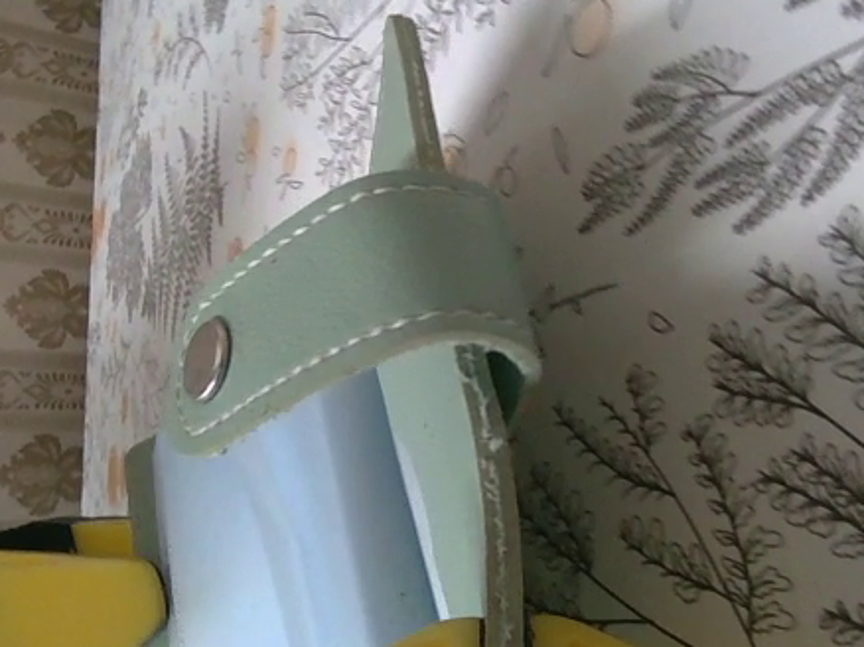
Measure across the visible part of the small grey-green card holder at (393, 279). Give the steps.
Actual size ≈ 4.1 cm
Opposite edges: (178, 368), (528, 387)
Apparent size = √((528 − 178)² + (387 − 368)²) = 351 px
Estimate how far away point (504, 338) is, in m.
0.078
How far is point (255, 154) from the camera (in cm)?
25.5
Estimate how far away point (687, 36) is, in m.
0.101
